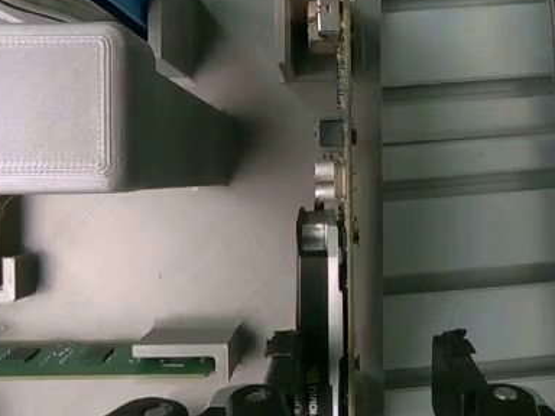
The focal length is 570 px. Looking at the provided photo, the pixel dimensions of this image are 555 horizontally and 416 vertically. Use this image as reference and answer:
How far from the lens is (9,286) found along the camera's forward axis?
0.236 meters

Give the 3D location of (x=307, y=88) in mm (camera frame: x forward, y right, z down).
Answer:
(233, 12, -49)

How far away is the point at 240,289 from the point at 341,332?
8.6 cm

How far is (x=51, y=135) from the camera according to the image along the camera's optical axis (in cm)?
9.8

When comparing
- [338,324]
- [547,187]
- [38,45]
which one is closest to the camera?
[38,45]

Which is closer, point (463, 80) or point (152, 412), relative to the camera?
point (152, 412)

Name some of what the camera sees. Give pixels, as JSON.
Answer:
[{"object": "gpu", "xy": [354, 106]}]

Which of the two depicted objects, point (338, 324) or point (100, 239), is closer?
point (338, 324)

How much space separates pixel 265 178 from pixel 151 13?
0.077 m

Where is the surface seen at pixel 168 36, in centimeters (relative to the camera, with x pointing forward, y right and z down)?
(20.4, -3.8, -6.1)

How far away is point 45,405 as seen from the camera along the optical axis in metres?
0.251

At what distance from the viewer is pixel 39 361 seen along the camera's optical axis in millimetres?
230

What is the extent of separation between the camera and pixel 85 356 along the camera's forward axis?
232 millimetres

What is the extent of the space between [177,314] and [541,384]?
0.155m

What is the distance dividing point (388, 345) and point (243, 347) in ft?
0.197

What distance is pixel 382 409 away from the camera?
0.237 m

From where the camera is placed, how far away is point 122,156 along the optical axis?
9.8 cm

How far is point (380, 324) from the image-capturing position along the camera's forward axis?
0.234 meters
